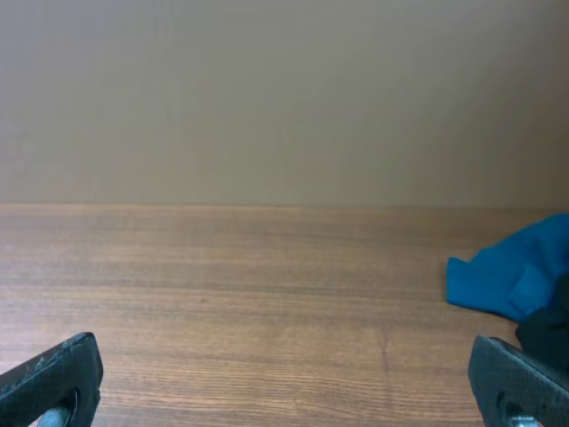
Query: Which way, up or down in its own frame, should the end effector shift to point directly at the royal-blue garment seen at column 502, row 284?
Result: down
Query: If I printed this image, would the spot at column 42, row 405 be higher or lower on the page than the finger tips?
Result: lower
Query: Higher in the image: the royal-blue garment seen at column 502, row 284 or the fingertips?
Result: the royal-blue garment seen at column 502, row 284
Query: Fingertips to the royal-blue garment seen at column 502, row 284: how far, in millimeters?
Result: 400mm
